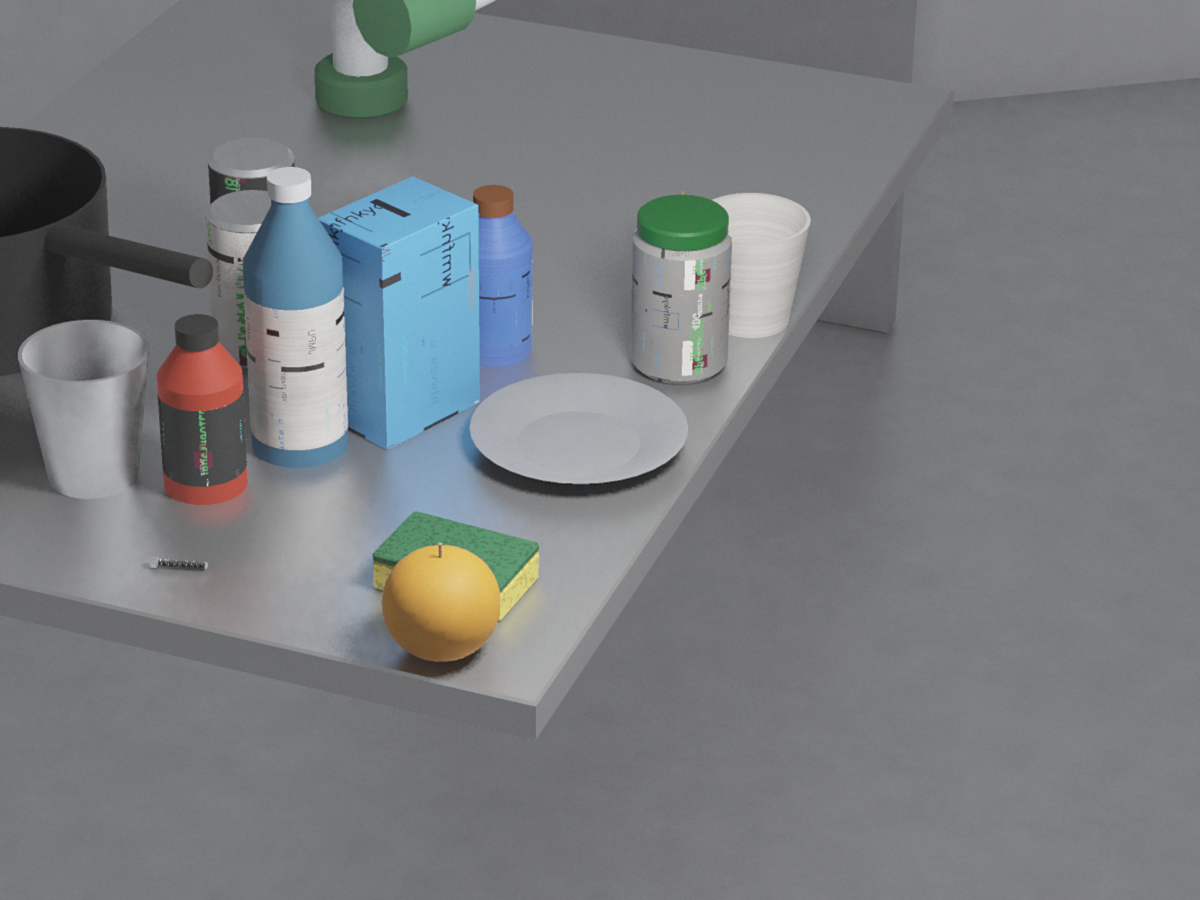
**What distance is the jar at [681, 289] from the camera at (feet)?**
I'd estimate 7.7 ft.

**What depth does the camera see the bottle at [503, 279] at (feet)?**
It's about 7.8 ft away.

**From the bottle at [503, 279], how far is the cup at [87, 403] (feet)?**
1.1 ft or so.

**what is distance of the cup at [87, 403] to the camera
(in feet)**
The depth is 7.2 ft.

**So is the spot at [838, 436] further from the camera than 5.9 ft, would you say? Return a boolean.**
true

